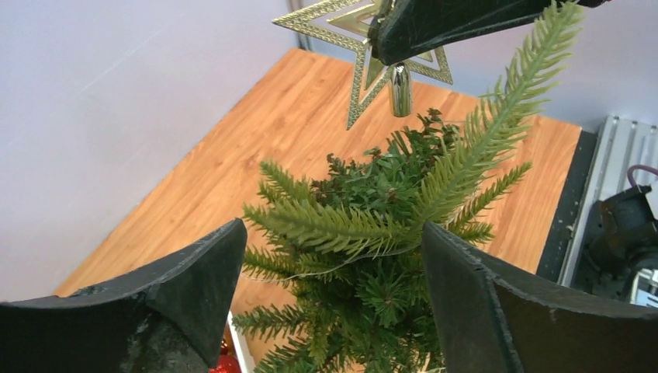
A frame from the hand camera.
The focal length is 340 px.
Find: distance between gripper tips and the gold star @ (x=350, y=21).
85 millimeters

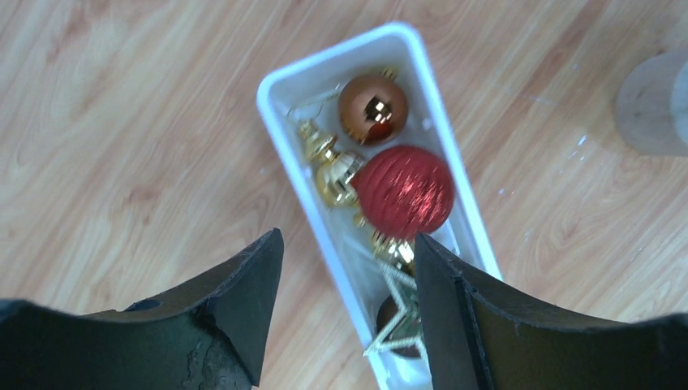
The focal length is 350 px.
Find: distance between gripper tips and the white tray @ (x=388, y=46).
121 millimeters

